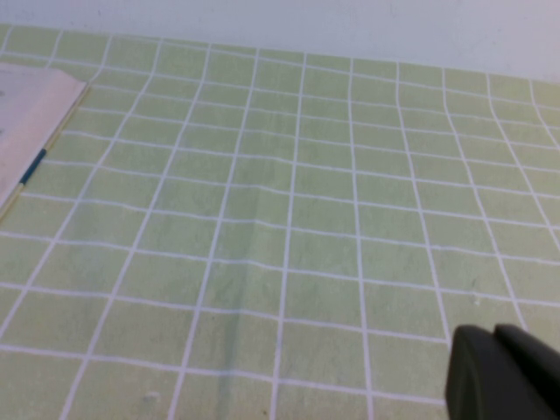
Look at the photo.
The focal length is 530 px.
* **closer: point x=385, y=91 or point x=248, y=366:** Point x=248, y=366.
* **camera-to-point x=331, y=241 distance:** 36.5 cm.
* **nearer item, point x=120, y=316 vs point x=269, y=30:** Point x=120, y=316.
* **point-to-point distance point x=446, y=96–point x=331, y=241:** 25.9 cm.
* **point x=49, y=74 range from camera:** 46.9 cm.
